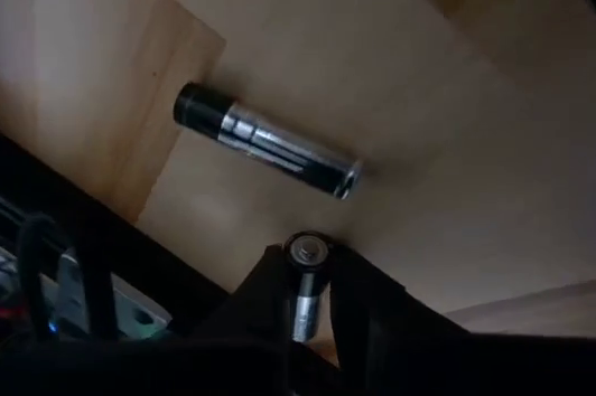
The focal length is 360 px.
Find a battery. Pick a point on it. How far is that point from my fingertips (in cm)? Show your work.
Where the fingertips would meet: at (300, 263), depth ~ 11.0 cm
Battery: at (208, 112), depth ~ 7.2 cm
Ahead = object depth - fingertip depth = 7.2 - 11.0 = -3.8 cm
Right of the fingertips ~ -2.2 cm
Down from the fingertips ~ -3.7 cm
Total distance = sqrt(ahead**2 + right**2 + down**2) = sqrt((-3.8)**2 + (-2.2)**2 + (-3.7)**2) = 5.7 cm
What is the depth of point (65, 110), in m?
0.100
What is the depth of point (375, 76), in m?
0.057
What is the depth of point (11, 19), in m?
0.083
